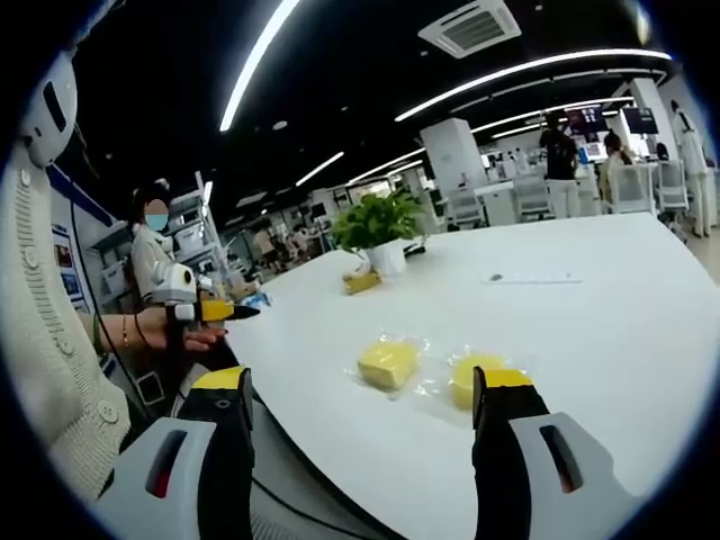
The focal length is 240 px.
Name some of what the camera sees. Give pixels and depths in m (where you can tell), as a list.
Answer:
- round block [462, 379]: 0.274 m
- potted plant [379, 224]: 0.831 m
- thin flat strip [534, 277]: 0.492 m
- knitted sleeve [45, 371]
- square block [387, 365]: 0.364 m
- small yellow box [363, 281]: 0.871 m

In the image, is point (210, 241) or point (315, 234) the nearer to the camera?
point (210, 241)

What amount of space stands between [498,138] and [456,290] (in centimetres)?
655.5

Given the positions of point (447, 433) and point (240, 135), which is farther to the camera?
point (240, 135)

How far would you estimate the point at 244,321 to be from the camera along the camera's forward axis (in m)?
1.012

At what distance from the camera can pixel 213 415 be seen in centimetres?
6.1

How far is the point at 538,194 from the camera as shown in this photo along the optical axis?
2.366 meters

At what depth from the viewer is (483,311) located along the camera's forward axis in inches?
18.43

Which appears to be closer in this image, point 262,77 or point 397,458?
point 397,458

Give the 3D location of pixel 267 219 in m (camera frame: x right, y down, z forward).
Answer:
(-2.418, -1.187, 5.667)

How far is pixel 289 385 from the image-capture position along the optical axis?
44.9cm

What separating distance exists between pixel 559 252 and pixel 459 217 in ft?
10.370

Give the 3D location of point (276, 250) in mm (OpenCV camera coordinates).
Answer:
(-2132, -399, 5654)

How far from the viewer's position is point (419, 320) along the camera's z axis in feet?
1.781

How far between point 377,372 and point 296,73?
302.5cm

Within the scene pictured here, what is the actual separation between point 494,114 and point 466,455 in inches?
272.33

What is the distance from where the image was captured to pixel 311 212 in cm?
565.9

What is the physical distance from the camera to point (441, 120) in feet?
15.961
